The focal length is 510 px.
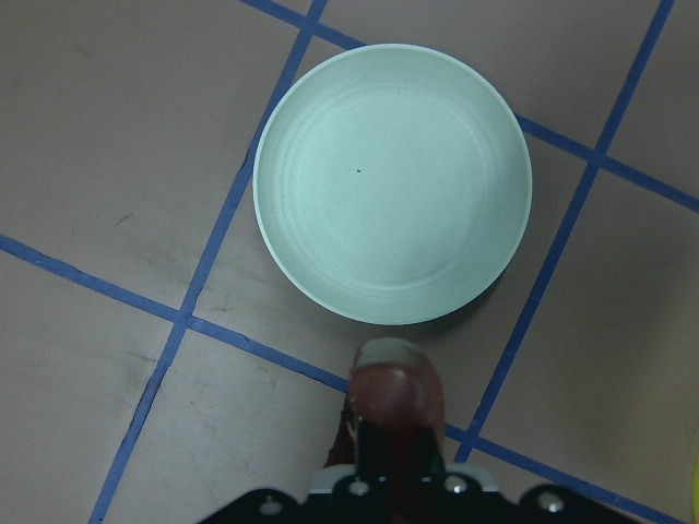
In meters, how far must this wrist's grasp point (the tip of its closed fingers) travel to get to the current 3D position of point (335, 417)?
0.241

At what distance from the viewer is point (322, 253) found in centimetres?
37.9

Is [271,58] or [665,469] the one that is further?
[665,469]

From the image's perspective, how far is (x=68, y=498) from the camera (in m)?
0.387

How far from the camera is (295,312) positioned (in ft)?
1.266

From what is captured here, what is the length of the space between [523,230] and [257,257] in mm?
197

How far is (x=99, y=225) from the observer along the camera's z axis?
37.7 centimetres

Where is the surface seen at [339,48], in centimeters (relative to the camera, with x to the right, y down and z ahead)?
(-1.1, -15.9, 37.7)

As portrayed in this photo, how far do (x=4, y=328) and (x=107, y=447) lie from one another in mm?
118

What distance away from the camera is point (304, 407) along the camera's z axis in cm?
39.0

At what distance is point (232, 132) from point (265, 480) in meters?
0.268

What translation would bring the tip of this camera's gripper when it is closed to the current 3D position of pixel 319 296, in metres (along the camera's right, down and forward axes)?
(-0.037, -0.033, 0.204)

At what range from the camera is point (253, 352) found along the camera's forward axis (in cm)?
38.6

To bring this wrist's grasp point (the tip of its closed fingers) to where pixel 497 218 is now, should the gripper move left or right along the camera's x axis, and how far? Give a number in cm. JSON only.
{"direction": "right", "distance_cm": 9.5}

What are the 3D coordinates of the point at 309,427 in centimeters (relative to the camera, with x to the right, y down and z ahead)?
(-3.4, 12.9, 39.1)

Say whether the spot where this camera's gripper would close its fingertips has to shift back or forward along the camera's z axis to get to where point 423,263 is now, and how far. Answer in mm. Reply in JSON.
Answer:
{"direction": "forward", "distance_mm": 223}

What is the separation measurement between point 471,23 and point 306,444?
1.131 ft

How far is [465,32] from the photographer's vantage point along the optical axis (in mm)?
379

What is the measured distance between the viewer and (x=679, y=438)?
15.78 inches

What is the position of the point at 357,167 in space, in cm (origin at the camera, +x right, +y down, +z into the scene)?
(0.3, -7.0, 37.9)

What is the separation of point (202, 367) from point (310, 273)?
11.1 cm

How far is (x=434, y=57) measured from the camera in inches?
14.02

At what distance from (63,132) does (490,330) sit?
35.4cm

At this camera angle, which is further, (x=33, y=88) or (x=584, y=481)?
(x=584, y=481)
